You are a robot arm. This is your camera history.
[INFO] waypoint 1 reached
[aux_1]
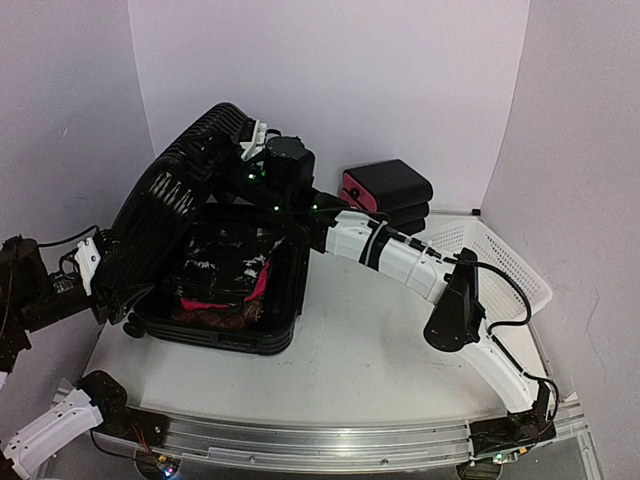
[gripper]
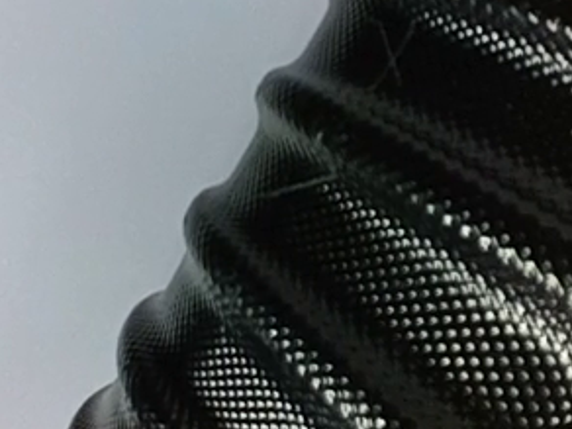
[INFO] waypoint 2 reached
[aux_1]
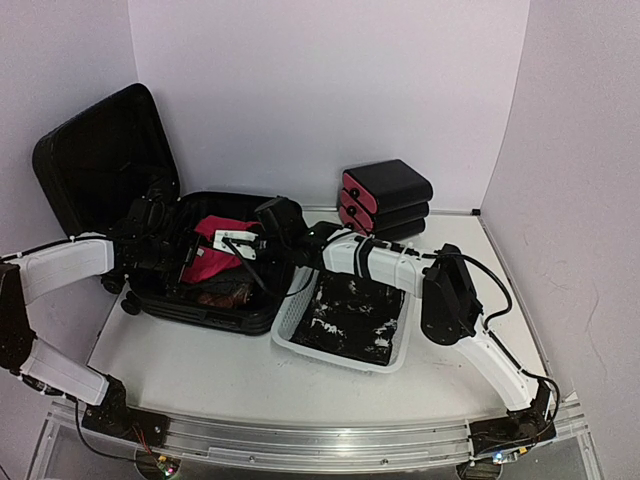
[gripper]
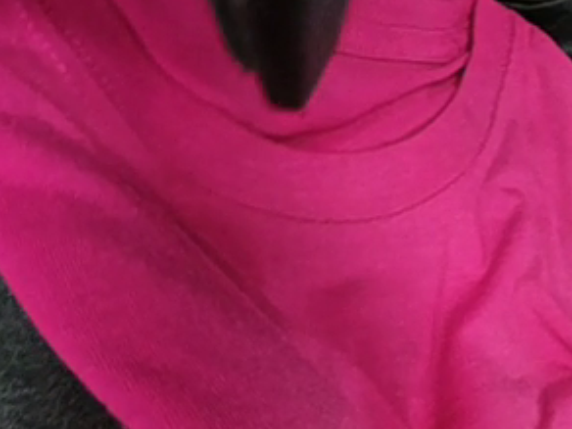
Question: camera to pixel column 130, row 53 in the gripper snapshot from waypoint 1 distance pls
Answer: 419 mm.

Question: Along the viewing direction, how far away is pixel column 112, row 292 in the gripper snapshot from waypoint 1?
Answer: 440 mm.

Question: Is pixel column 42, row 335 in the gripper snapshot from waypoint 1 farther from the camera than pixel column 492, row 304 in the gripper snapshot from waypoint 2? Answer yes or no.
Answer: Yes.

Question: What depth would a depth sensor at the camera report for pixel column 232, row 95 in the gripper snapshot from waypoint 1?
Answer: 423 mm.

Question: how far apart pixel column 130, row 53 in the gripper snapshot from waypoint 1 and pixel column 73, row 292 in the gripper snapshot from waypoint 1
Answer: 164 mm.

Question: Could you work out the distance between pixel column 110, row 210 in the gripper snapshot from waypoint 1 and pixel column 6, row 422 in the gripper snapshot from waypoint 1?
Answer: 181 mm.

